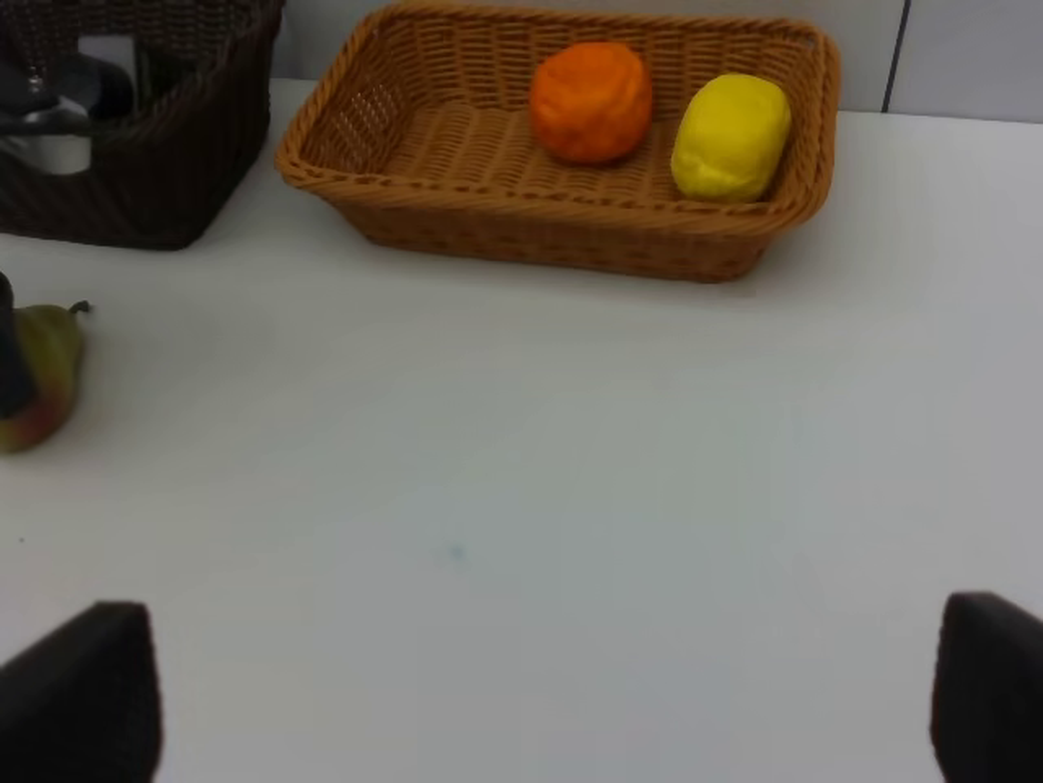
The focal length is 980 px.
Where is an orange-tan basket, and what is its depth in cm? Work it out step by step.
Pixel: (554, 237)
Opposite edges: (290, 124), (834, 156)
Size in pixels = sqrt((834 - 290)**2 + (156 - 124)**2) = 545 px
Real size ~ 29.8 cm
Distance = focal length * real size / size in pixels = 980 * 29.8 / 545 = 53.6 cm
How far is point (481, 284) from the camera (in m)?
0.565
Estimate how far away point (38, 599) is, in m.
0.447
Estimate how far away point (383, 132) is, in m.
0.631
